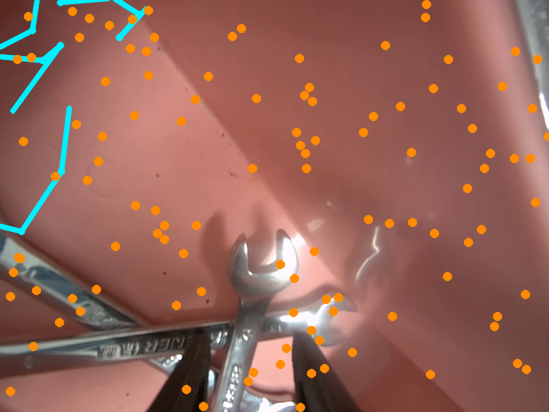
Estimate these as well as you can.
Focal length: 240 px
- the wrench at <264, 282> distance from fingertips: 0.020 m
